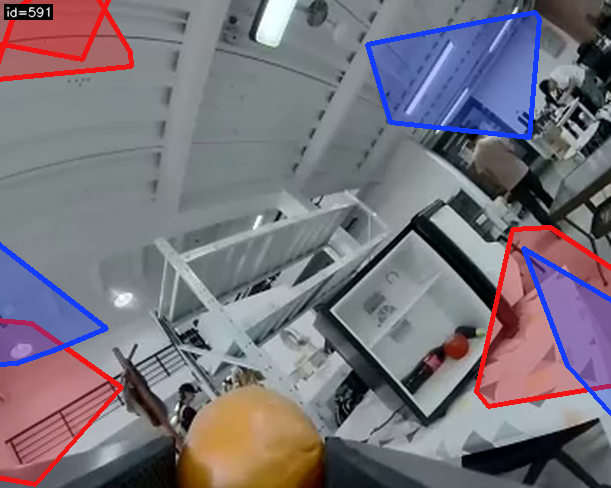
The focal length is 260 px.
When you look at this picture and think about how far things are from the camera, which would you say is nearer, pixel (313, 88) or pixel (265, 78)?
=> pixel (265, 78)
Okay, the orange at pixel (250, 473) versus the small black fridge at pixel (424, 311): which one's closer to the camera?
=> orange
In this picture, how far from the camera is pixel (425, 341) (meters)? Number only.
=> 0.91
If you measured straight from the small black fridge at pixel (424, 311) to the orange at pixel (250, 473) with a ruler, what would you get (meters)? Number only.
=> 1.01
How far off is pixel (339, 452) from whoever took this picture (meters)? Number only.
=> 0.08
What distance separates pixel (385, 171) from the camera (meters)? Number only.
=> 5.85
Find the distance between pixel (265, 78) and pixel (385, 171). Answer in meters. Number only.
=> 4.22
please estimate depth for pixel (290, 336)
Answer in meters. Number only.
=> 4.41
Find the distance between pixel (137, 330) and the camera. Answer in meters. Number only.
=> 5.29
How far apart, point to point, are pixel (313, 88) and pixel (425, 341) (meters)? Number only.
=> 2.63
